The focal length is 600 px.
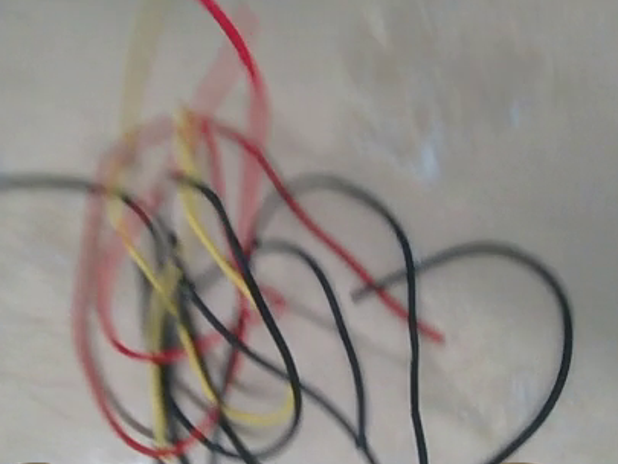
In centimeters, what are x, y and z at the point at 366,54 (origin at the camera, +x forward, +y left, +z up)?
(28.9, -2.7, 8.2)

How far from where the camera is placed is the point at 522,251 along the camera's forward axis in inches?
10.13

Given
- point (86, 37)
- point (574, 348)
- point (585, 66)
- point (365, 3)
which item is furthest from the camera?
point (86, 37)

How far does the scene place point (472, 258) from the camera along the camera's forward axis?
26.0 centimetres

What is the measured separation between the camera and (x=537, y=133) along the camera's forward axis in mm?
268

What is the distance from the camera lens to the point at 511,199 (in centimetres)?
26.3

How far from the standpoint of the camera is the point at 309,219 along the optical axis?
27.5cm

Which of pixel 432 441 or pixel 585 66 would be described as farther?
pixel 585 66

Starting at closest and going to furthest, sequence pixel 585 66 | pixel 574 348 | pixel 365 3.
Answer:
1. pixel 574 348
2. pixel 585 66
3. pixel 365 3

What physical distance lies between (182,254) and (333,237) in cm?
7.2

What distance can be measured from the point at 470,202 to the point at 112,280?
17.0 cm

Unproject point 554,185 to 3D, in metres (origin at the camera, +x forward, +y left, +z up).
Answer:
(0.261, -0.103, 0.019)

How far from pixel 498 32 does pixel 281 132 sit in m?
0.11

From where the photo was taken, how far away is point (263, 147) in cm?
28.7

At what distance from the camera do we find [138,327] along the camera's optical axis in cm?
27.7

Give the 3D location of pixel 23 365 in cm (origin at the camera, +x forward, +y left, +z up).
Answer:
(28.2, 14.0, -6.5)

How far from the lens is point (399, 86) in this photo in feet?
0.93

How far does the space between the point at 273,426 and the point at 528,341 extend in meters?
0.11

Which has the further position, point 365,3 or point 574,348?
point 365,3

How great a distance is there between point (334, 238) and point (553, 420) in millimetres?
116

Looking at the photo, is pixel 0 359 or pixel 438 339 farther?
pixel 0 359

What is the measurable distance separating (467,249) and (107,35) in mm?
213

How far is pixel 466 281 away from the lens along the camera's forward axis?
0.26m
